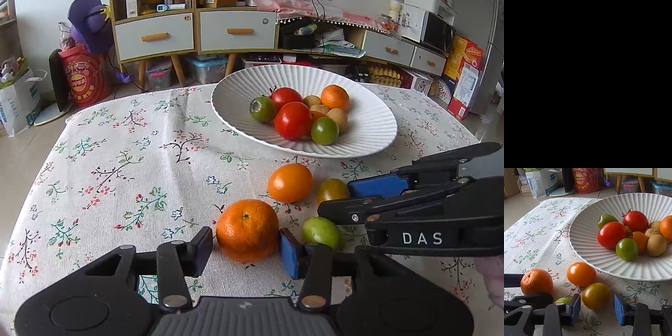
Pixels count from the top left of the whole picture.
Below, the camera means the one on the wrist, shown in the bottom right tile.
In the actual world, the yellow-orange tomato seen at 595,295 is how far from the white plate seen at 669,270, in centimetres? About 8.3 centimetres apart.
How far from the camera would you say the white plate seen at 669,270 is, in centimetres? Somewhere near 14.7 centimetres.
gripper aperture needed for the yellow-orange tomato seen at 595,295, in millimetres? It's about 32 millimetres across.
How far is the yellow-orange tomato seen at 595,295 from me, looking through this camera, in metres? I'd say 0.154 metres.
